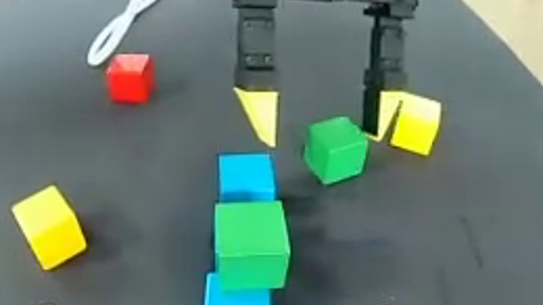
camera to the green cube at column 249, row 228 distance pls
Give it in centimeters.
18.6 cm.

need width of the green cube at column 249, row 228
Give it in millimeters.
30 mm.

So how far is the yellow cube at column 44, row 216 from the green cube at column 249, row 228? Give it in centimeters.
11.8 cm.

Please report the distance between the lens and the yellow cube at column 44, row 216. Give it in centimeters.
22.6 cm.

